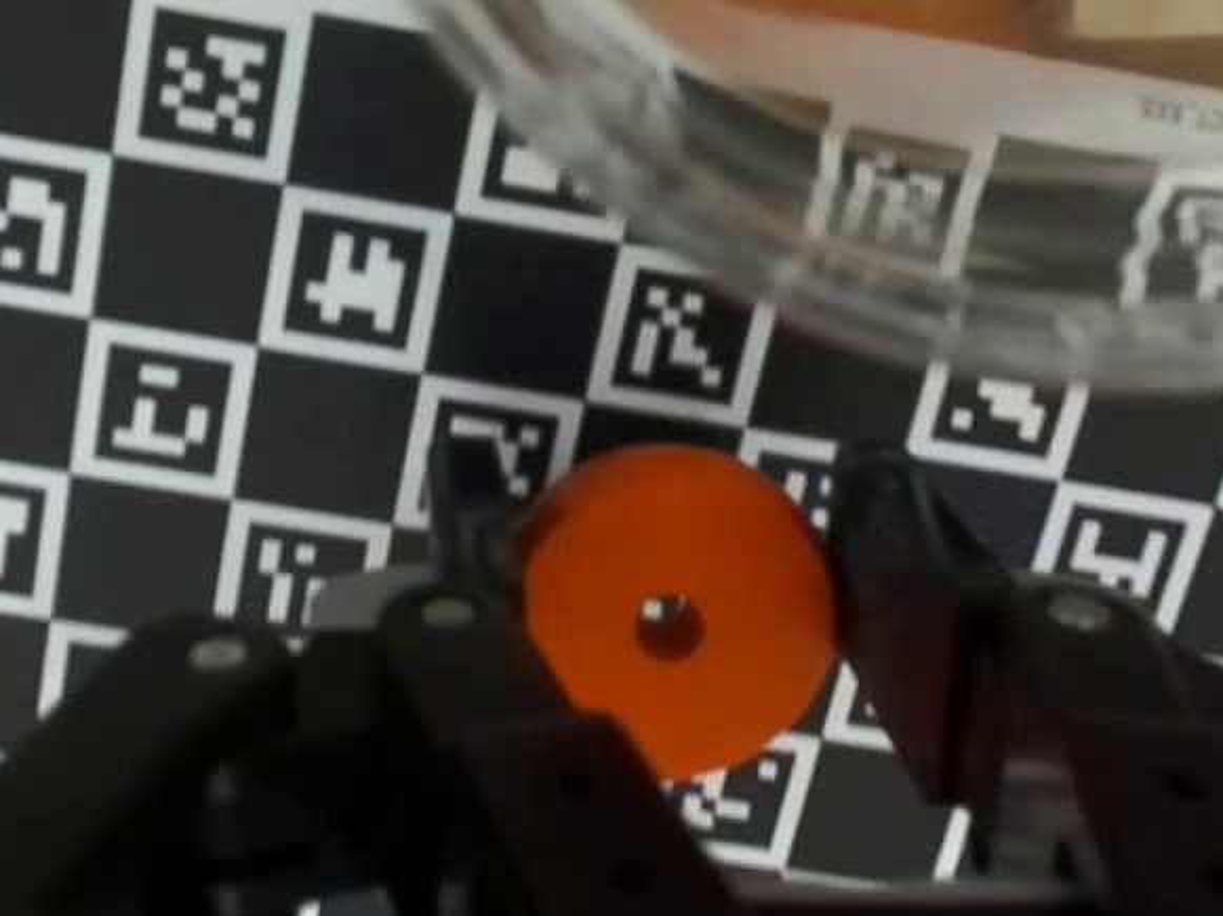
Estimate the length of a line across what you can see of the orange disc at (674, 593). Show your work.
Physical span ≈ 3.5 cm
Edges: (576, 470), (785, 732)
Span in pixels = √((785 − 576)² + (732 − 470)²) = 335 px
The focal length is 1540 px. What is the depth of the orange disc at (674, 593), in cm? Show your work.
Depth = focal length × physical span ÷ span in pixels = 1540 × 3.5 ÷ 335 = 16.1 cm
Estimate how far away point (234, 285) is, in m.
0.181
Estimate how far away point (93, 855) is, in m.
0.096
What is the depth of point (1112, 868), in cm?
9.0
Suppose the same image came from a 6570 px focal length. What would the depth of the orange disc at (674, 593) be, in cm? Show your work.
Depth = focal length × physical span ÷ span in pixels = 6570 × 3.5 ÷ 335 = 68.6 cm
